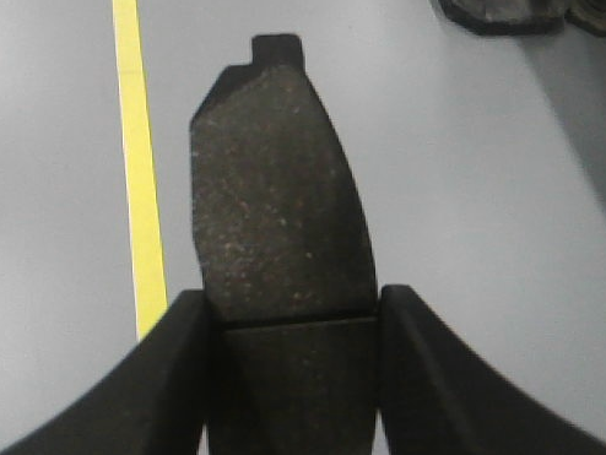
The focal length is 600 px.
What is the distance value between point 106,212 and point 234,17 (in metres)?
0.592

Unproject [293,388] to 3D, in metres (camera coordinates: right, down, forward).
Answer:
(-0.002, 0.034, 0.132)

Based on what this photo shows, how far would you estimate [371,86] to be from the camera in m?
1.391

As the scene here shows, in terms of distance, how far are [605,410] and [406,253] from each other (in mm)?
442

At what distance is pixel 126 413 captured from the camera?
81 mm

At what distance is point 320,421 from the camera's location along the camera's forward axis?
0.133 metres

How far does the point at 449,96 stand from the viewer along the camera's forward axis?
1424 millimetres

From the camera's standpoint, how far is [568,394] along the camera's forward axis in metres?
1.135

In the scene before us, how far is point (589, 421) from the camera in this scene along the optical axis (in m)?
1.120

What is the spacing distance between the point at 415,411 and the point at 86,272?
1041 millimetres

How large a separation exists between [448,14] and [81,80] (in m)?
0.927

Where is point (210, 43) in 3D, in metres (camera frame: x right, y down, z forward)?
(-0.212, -0.422, 1.359)

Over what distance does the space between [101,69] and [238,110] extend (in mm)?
1253

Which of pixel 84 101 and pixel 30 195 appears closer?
pixel 30 195

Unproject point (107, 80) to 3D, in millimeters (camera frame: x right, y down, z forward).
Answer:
(-411, -310, 1253)

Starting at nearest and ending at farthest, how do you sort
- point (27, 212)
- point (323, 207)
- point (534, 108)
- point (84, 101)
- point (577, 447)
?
point (577, 447)
point (323, 207)
point (27, 212)
point (84, 101)
point (534, 108)

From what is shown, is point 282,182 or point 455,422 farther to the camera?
point 282,182

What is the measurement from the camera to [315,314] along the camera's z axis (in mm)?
128

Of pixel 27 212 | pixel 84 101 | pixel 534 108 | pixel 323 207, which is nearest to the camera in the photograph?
pixel 323 207

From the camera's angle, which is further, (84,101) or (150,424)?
(84,101)

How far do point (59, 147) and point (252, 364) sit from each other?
44.91 inches

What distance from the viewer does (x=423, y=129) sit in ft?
4.467

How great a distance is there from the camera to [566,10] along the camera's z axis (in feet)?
5.147
